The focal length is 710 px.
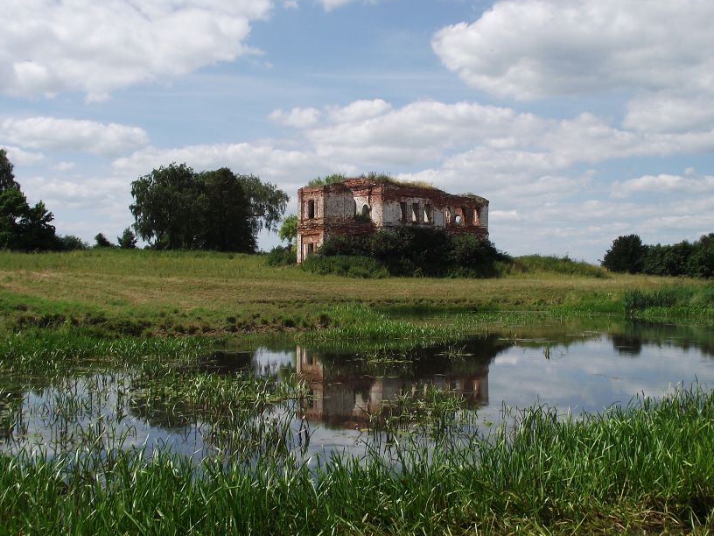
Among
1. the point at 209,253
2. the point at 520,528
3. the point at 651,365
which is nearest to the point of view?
the point at 520,528

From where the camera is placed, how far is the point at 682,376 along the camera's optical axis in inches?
538

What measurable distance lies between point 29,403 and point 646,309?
1014 inches

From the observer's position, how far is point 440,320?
24805 millimetres

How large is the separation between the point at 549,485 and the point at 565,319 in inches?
875

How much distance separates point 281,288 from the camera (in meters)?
33.0

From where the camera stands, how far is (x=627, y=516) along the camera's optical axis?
17.1 ft

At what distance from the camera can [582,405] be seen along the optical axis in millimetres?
10672

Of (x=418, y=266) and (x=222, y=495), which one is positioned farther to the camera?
(x=418, y=266)

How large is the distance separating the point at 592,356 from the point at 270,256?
3443 centimetres

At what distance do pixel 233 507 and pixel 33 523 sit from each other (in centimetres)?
130

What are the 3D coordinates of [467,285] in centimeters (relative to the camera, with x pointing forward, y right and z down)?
(3901, 608, 99)

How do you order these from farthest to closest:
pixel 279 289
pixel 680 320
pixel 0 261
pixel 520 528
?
pixel 0 261
pixel 279 289
pixel 680 320
pixel 520 528

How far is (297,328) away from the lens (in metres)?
21.2

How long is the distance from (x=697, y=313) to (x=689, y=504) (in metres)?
25.8

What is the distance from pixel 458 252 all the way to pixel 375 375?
117 ft

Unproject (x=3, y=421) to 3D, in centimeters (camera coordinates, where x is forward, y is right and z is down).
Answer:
(929, -447, 194)

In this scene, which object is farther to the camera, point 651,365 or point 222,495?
point 651,365

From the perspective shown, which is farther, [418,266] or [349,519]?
[418,266]

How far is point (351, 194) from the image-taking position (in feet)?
168

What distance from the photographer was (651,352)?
17.4 metres

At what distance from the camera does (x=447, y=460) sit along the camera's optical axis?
6.35 metres

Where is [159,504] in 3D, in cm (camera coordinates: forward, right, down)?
(502, -135, 162)
